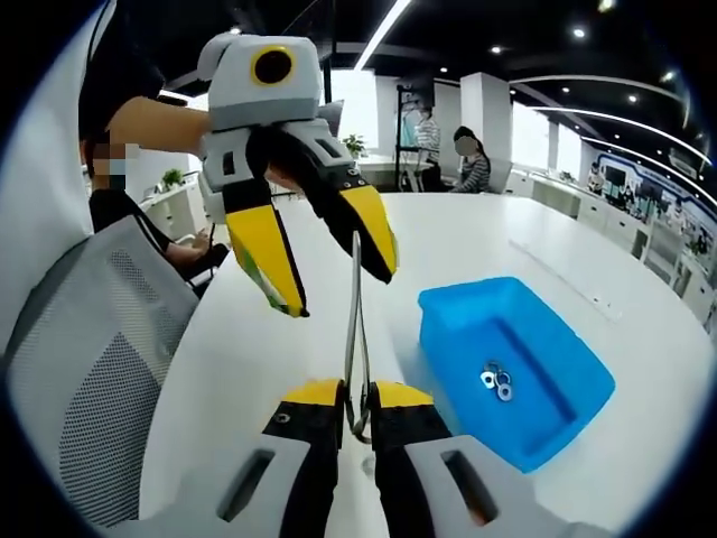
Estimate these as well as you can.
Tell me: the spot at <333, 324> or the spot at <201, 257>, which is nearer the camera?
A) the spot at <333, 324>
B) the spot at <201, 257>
A)
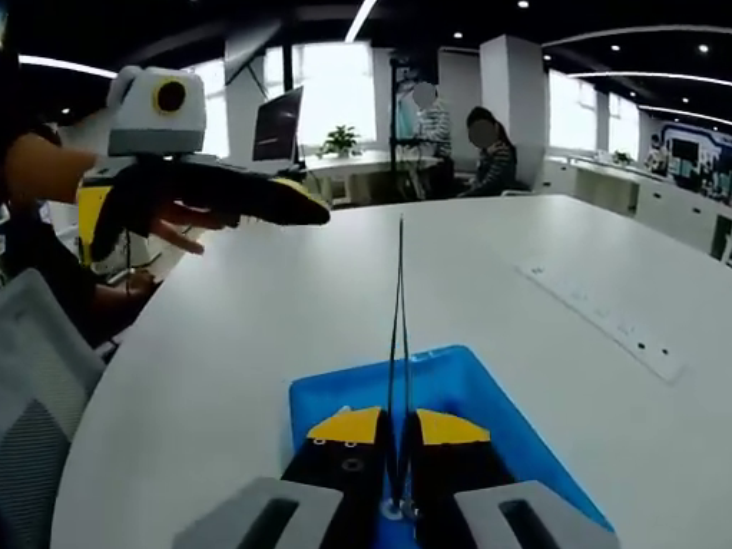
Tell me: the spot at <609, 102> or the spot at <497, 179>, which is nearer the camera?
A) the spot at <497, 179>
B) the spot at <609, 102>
A)
